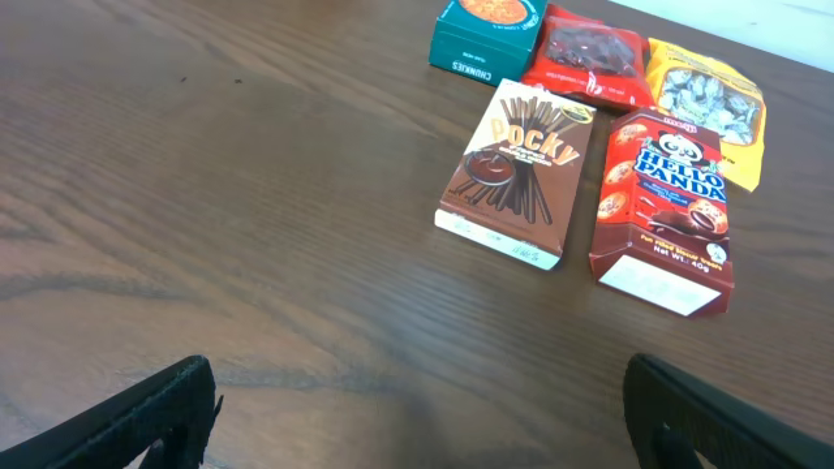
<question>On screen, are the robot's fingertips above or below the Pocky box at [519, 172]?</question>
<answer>below</answer>
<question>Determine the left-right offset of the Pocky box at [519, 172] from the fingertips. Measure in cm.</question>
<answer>right 6.5</answer>
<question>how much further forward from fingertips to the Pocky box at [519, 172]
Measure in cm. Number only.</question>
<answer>18.5</answer>
